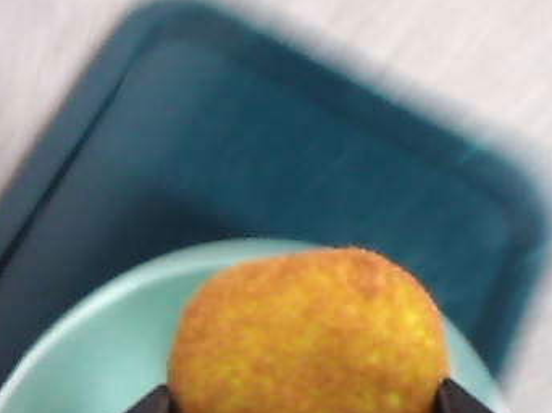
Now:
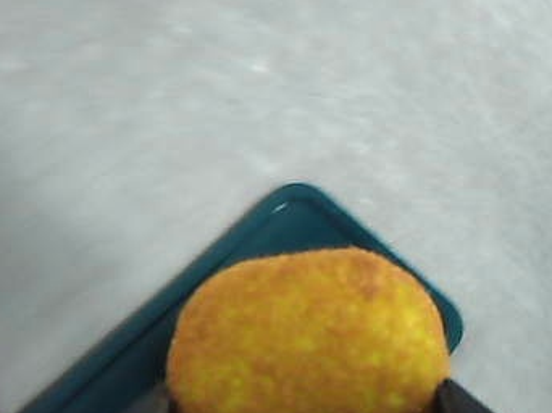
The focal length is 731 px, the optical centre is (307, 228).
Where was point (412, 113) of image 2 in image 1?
out of view
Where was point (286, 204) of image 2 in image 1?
[143, 62]
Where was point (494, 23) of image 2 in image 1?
out of view
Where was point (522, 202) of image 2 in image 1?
out of view
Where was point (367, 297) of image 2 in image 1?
moved
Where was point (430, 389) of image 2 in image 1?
on the gripper
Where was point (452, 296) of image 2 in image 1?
[508, 155]
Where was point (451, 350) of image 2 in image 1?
[534, 265]
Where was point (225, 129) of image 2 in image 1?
out of view
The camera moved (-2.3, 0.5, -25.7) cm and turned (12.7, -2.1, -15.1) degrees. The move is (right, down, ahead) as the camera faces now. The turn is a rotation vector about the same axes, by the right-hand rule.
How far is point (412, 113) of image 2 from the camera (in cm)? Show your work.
Same point in image 1: out of view, so can't triangulate
Depth ≈ 59.1 cm
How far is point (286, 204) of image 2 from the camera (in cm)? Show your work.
Same point in image 1: (143, 62)
Lens distortion: small
Corrected for the turn = (143, 62) rotated by (-12.7, 2.1, 15.1) degrees = (201, 194)
Disparity in x = 201 − 286 = -85 px
Pixels from centre = 201 − 307 = -106 px
Depth = (focal length × move right − pixels from centre × move ahead) / disparity = (731 × (-2.3) − (-106) × (-25.7)) / (-85) = (-1681.3 − 2724.2) / (-85) = -4405.5 / (-85) = 51.8 cm
